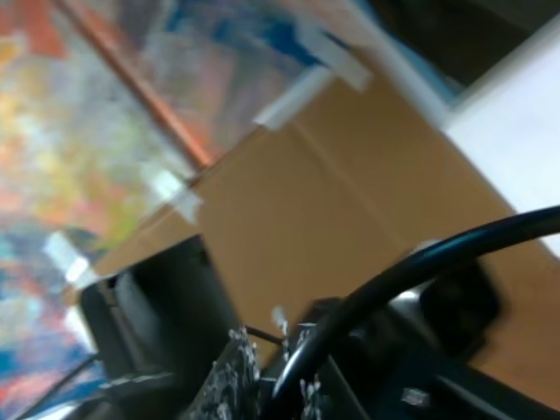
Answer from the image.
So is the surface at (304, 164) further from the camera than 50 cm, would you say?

Yep

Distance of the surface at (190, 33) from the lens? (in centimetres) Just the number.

96.1

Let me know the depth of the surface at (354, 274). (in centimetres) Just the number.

90.5

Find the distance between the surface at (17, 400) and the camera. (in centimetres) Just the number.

86.8

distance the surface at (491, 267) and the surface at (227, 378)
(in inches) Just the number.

37.9

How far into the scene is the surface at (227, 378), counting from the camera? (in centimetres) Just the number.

7.4

